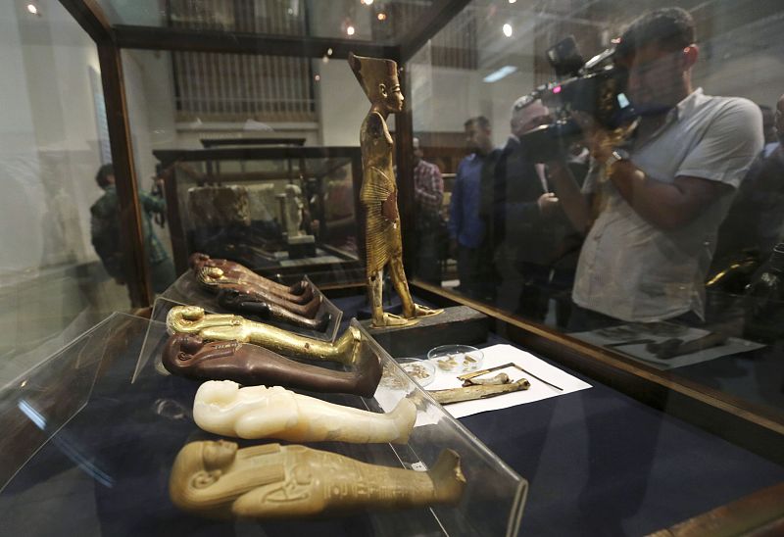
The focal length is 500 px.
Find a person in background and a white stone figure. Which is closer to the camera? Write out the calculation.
Person in background: pixel (658, 184), depth ≈ 116.6 cm
White stone figure: pixel (295, 415), depth ≈ 68.0 cm
Comparison: 68.0 < 116.6
Closer to the camera: white stone figure
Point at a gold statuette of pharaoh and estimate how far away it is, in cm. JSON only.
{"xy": [382, 191], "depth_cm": 123.9}
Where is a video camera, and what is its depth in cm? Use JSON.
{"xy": [579, 96], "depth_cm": 134.6}
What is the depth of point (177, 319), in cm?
98.9
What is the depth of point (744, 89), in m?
1.087
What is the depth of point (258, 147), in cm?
177.8
